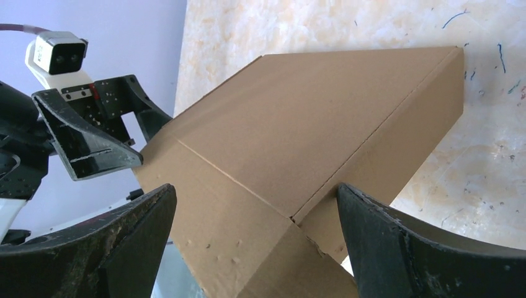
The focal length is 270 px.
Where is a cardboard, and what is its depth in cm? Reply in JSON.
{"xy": [318, 120], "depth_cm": 19.1}
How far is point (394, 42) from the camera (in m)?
0.279
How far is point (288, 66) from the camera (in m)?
0.306
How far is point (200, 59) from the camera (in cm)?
66.2
